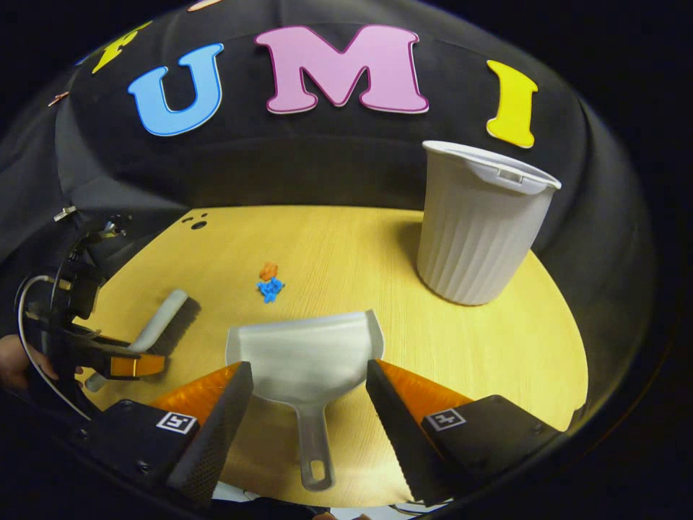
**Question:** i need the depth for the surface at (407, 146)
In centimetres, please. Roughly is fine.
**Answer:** about 49 centimetres

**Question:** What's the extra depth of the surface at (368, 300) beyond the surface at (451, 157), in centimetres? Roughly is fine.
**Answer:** about 16 centimetres

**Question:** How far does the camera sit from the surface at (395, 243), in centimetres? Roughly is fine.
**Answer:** about 53 centimetres

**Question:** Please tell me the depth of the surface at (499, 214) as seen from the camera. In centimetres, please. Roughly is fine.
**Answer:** about 23 centimetres

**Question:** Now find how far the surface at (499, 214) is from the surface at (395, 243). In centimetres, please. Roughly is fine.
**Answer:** about 31 centimetres

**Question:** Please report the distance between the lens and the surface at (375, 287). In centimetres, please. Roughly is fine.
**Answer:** about 41 centimetres

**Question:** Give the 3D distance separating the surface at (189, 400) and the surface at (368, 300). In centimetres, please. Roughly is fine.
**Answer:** about 33 centimetres

